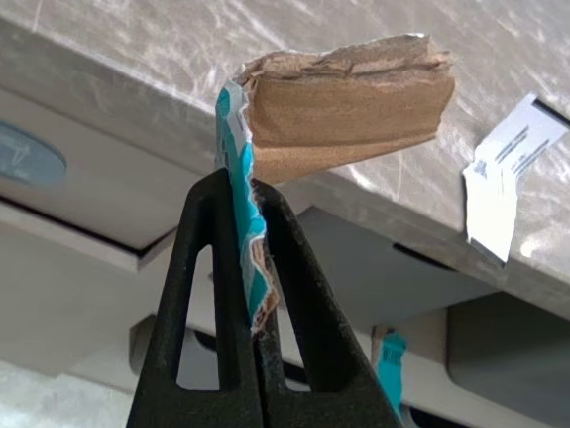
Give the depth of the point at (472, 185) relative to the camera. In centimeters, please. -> 42.6 cm
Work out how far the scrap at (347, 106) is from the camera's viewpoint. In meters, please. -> 0.135 m
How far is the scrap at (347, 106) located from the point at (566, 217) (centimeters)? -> 38.0 cm
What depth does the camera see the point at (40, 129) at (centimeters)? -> 43.9 cm
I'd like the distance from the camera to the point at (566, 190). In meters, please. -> 0.487 m
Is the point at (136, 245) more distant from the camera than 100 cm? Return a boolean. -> False
